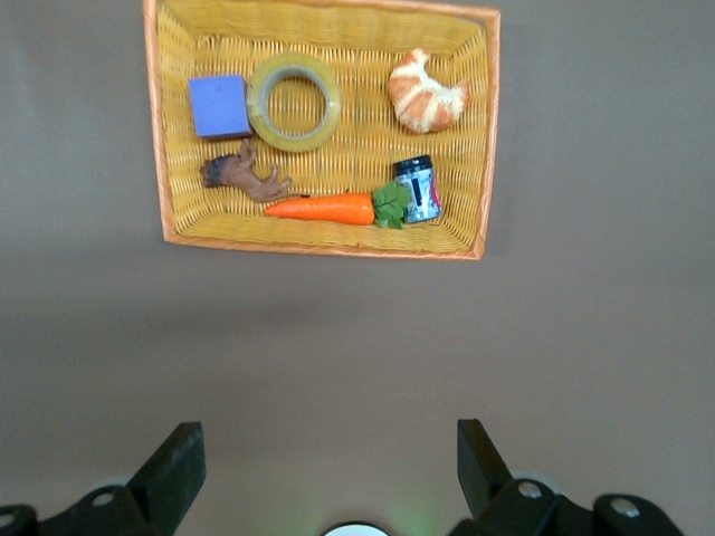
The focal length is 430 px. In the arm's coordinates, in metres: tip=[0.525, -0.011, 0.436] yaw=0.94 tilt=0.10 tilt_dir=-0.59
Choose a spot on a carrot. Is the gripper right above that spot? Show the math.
Carrot: at (351, 209)
Spot straight below the gripper: (346, 251)
Offset right in the image ≈ 0.006 m
Offset up in the image ≈ 0.049 m
Image right, in the arm's axes = (cos(yaw), sin(yaw)) = (cos(0.94), sin(0.94)) = (0.590, 0.808)
Image up, in the arm's axes = (-sin(yaw), cos(yaw)) = (-0.808, 0.590)
Move = offset right × image right + offset up × image up = 0.006 × (0.590, 0.808) + 0.049 × (-0.808, 0.590) = (-0.036, 0.034) m
Target = tip + move = (0.525, -0.011) + (-0.036, 0.034) = (0.489, 0.023) m
Distance to move = √((-0.036)² + 0.034²) = 0.050 m
Lined up (within 0.02 m)? 0.050 ≥ 0.02, so no
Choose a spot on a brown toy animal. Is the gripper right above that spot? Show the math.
Brown toy animal: at (229, 170)
Spot straight below the gripper: (346, 251)
Offset right in the image ≈ -0.145 m
Offset up in the image ≈ 0.098 m
Image right, in the arm's axes = (cos(yaw), sin(yaw)) = (cos(0.94), sin(0.94)) = (0.590, 0.808)
Image up, in the arm's axes = (-sin(yaw), cos(yaw)) = (-0.808, 0.590)
Move = offset right × image right + offset up × image up = -0.145 × (0.590, 0.808) + 0.098 × (-0.808, 0.590) = (-0.165, -0.059) m
Target = tip + move = (0.525, -0.011) + (-0.165, -0.059) = (0.360, -0.070) m
Distance to move = √((-0.165)² + (-0.059)²) = 0.175 m
Lined up (within 0.02 m)? 0.175 ≥ 0.02, so no
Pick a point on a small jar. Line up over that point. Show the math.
Small jar: at (416, 172)
Spot straight below the gripper: (346, 251)
Offset right in the image ≈ 0.086 m
Offset up in the image ≈ 0.094 m
Image right, in the arm's axes = (cos(yaw), sin(yaw)) = (cos(0.94), sin(0.94)) = (0.590, 0.808)
Image up, in the arm's axes = (-sin(yaw), cos(yaw)) = (-0.808, 0.590)
Move = offset right × image right + offset up × image up = 0.086 × (0.590, 0.808) + 0.094 × (-0.808, 0.590) = (-0.025, 0.125) m
Target = tip + move = (0.525, -0.011) + (-0.025, 0.125) = (0.500, 0.114) m
Distance to move = √((-0.025)² + 0.125²) = 0.127 m
Lined up already (within 0.02 m)? 0.127 ≥ 0.02, so no
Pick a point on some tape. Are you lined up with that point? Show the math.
Tape: at (279, 67)
Spot straight below the gripper: (346, 251)
Offset right in the image ≈ -0.074 m
Offset up in the image ≈ 0.213 m
Image right, in the arm's axes = (cos(yaw), sin(yaw)) = (cos(0.94), sin(0.94)) = (0.590, 0.808)
Image up, in the arm's axes = (-sin(yaw), cos(yaw)) = (-0.808, 0.590)
Move = offset right × image right + offset up × image up = -0.074 × (0.590, 0.808) + 0.213 × (-0.808, 0.590) = (-0.216, 0.066) m
Target = tip + move = (0.525, -0.011) + (-0.216, 0.066) = (0.309, 0.055) m
Distance to move = √((-0.216)² + 0.066²) = 0.226 m
Lined up (within 0.02 m)? 0.226 ≥ 0.02, so no
